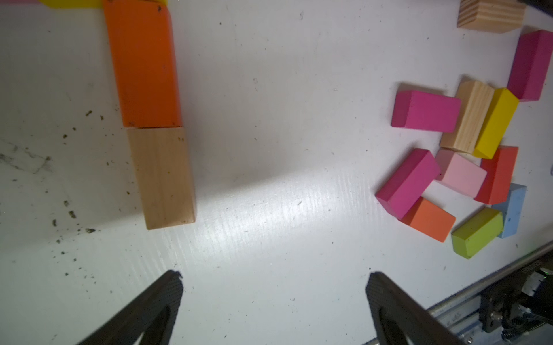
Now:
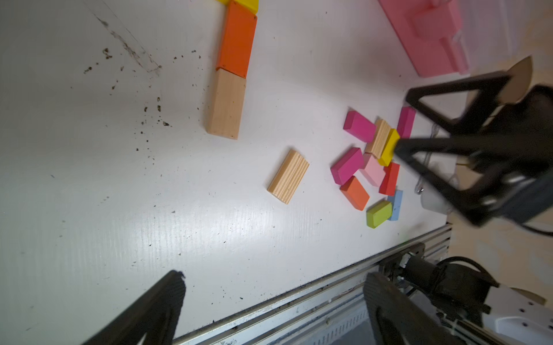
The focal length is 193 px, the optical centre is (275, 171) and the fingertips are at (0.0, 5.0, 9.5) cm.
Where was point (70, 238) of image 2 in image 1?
out of view
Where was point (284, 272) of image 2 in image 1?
[322, 344]
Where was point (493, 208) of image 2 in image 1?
out of view
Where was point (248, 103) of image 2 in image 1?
[206, 152]
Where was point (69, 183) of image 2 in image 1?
out of view
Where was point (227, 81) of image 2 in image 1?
[146, 145]
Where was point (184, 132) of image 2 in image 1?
[120, 232]
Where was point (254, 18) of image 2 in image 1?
[159, 9]
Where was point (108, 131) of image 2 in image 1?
[18, 268]
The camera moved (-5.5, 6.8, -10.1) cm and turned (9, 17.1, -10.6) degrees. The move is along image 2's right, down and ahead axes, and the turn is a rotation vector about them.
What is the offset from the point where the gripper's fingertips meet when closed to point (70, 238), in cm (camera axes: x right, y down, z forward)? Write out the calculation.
Match in image 1: out of view, so can't triangulate
Depth by eye ≈ 15.6 cm
Right of the camera ≈ -16.6 cm
Down from the camera ≈ 5.1 cm
Offset = (right, down, depth) - fingertips = (-16.6, 5.1, 15.6) - (0.0, 5.0, 9.5) = (-16.6, 0.1, 6.1) cm
Would closing now pinch that exact spot? no
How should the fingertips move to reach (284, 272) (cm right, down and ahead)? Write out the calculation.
Match in image 1: (322, 344)
Lens distortion: small
Without the rotation = (322, 344) rotated by (-9, -17.1, 10.6) degrees = (226, 409)
Parallax in y = 409 - 272 = 137 px
Pixels from centre = 409 - 171 = 238 px
Depth = (focal length · move down - pixels from centre · move ahead) / parallax = (193 · 6.8 - 238 · (-10.1)) / 137 = (1312.4 - (-2403.8)) / 137 = 3716.2 / 137 = 27.1 cm
Right of the camera ≈ 1.3 cm
Down from the camera ≈ 13.3 cm
Offset = (right, down, depth) - fingertips = (1.3, 13.3, 27.1) - (0.0, 5.0, 9.5) = (1.3, 8.3, 17.6) cm
Would closing now pinch that exact spot? no
